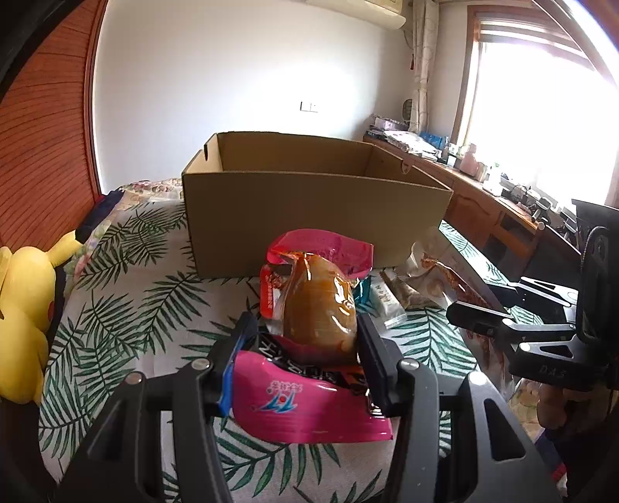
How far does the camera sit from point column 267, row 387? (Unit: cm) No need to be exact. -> 7 cm
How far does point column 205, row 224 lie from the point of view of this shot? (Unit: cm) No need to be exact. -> 21 cm
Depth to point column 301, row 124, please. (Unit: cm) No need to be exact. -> 187 cm
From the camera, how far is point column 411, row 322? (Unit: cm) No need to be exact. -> 24 cm
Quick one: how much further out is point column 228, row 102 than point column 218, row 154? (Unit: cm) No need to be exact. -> 120 cm
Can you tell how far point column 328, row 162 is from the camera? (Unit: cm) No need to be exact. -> 43 cm
